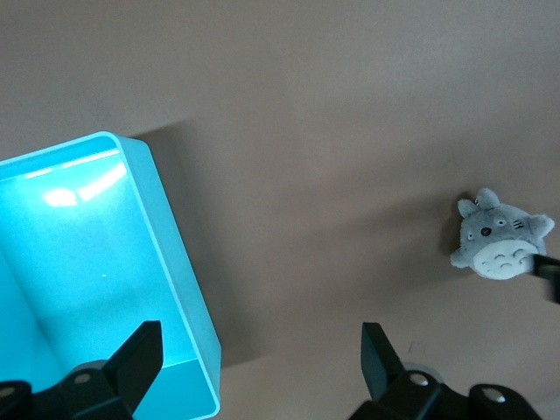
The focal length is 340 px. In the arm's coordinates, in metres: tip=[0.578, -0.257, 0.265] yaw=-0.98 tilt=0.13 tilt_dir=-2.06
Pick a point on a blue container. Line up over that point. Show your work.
Blue container: pixel (88, 255)
Spot straight below the gripper: (260, 219)
Gap right in the picture ≈ -0.218 m
Gap up in the picture ≈ -0.038 m
Picture right, in the arm's axes = (cos(yaw), sin(yaw)) = (cos(-0.98), sin(-0.98)) = (0.557, -0.830)
Picture up, in the arm's axes = (-sin(yaw), cos(yaw)) = (0.830, 0.557)
Move = gap right × picture right + gap up × picture up = -0.218 × (0.557, -0.830) + (-0.038) × (0.830, 0.557) = (-0.153, 0.160) m
New position = tip + move = (0.578, -0.257) + (-0.153, 0.160) = (0.425, -0.097) m
Length of the move = √((-0.153)² + 0.160²) = 0.221 m
Lined up to begin with (within 0.02 m)? 0.221 ≥ 0.02, so no
